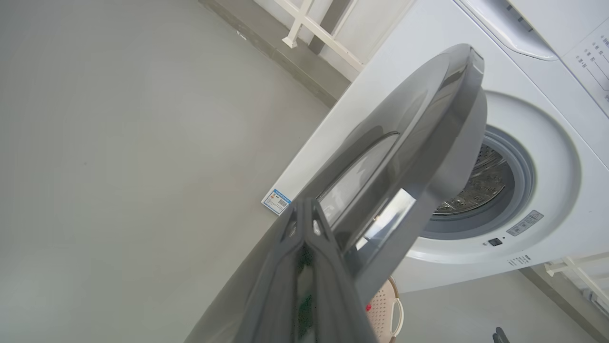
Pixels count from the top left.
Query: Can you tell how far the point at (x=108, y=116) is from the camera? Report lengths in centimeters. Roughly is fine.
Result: roughly 68 cm
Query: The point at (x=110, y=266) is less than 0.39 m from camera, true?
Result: no
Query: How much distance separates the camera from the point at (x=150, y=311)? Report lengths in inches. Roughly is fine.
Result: roughly 20 in
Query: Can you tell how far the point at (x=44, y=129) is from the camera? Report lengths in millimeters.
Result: roughly 564 mm
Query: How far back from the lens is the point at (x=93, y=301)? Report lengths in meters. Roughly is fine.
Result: roughly 0.47 m
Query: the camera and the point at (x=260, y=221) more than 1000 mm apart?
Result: no
